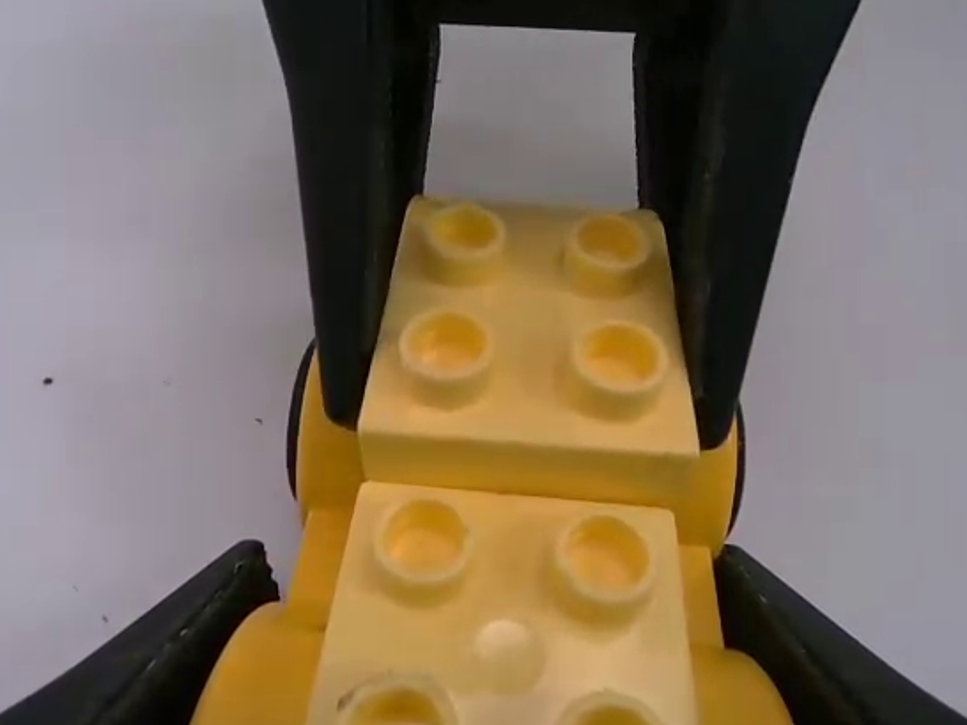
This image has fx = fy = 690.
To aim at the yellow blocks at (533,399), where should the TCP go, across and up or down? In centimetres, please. right by 0.5 cm, up by 3.6 cm
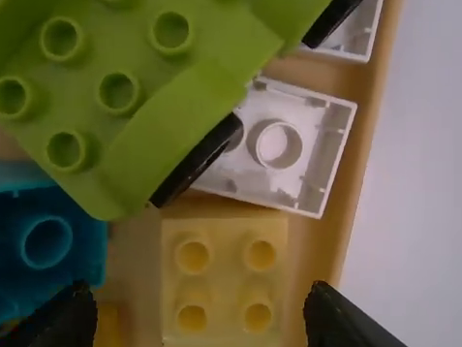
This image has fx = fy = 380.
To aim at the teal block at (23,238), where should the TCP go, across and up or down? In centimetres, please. left by 4.1 cm, up by 1.9 cm
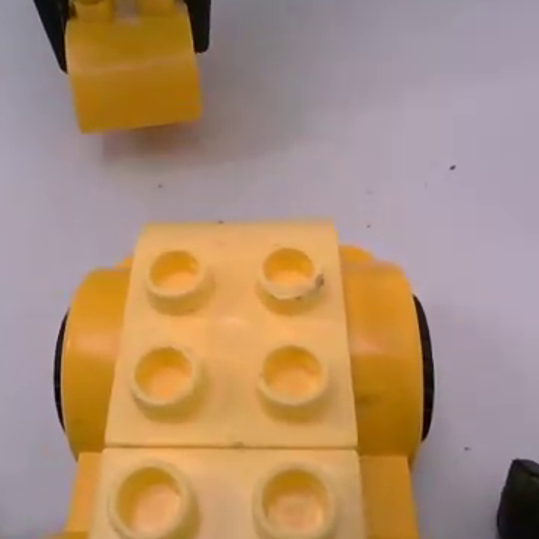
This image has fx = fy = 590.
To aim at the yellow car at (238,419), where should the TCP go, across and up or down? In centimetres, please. right by 0.2 cm, up by 2.5 cm
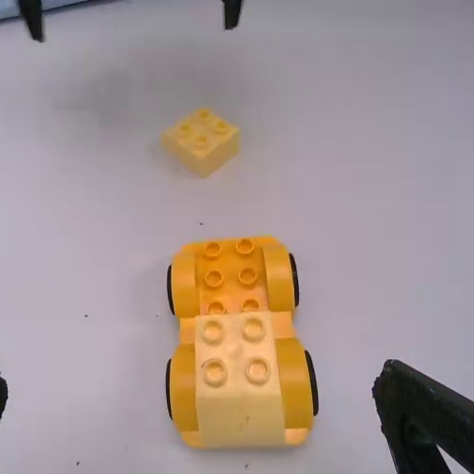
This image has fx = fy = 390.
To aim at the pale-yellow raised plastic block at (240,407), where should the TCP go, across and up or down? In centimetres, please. right by 2.0 cm, down by 4.5 cm
